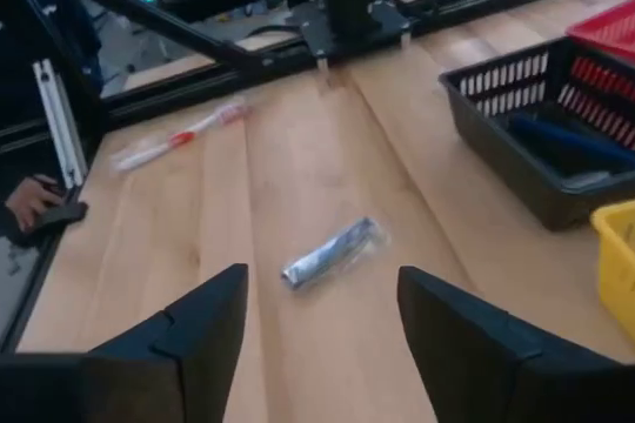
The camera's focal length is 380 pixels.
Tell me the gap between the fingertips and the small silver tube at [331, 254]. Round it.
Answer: 16 centimetres
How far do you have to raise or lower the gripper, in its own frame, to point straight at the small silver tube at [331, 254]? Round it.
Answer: down: 7 centimetres
